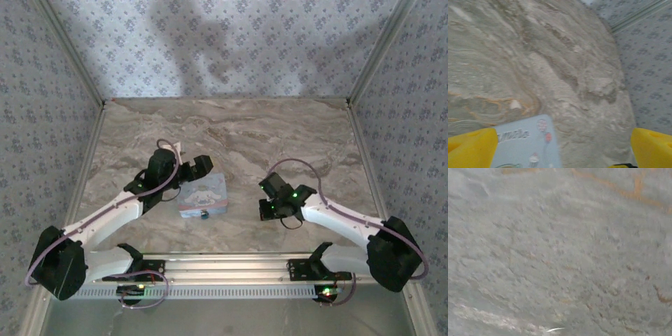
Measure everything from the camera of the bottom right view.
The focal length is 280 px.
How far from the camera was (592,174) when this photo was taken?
12.7 centimetres

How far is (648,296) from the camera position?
0.125 metres

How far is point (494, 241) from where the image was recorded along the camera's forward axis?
0.142m

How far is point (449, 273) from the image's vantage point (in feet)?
0.490

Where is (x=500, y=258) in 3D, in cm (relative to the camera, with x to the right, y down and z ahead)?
(-3.0, 0.3, 14.2)

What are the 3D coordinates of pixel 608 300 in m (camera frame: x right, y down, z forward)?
(0.023, 0.023, 0.130)

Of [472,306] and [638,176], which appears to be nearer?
[638,176]

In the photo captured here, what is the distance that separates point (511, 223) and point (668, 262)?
7.6 cm

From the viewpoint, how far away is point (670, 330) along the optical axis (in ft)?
0.407

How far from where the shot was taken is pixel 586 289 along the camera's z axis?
5.20 inches

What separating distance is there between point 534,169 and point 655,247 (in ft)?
0.218

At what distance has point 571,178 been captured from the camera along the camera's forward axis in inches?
5.09

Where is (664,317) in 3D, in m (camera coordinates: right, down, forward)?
(0.048, 0.030, 0.124)

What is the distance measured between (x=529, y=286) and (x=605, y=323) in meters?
0.041

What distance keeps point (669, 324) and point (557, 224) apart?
0.228 feet

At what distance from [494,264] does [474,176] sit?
0.145ft

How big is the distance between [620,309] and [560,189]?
62 mm

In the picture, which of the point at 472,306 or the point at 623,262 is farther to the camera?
the point at 472,306

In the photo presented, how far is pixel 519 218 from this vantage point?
0.137m

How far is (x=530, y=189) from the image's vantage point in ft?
0.441
